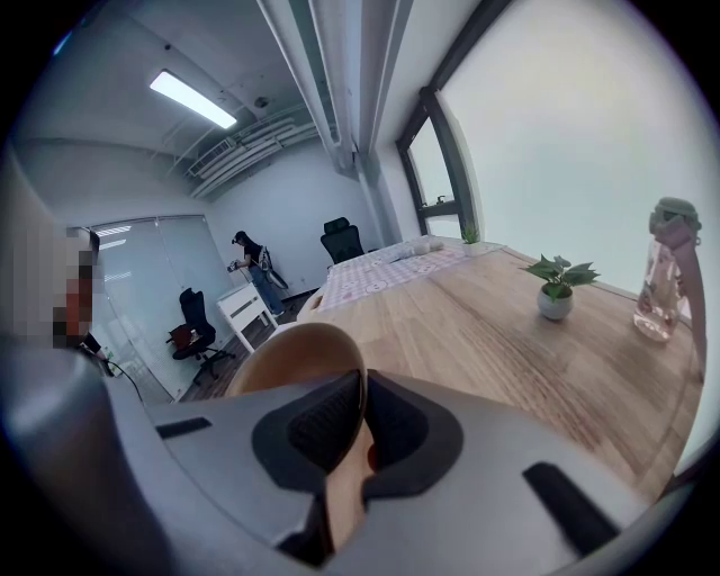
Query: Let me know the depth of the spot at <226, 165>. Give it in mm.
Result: 2018 mm.
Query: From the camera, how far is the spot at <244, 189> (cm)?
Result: 256.5 cm.
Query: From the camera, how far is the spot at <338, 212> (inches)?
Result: 111.1 in.
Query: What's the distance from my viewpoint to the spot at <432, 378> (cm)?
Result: 19.9 cm.
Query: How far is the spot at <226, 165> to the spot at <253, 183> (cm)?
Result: 60.2 cm.
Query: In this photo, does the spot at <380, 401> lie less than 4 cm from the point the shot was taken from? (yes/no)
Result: No.
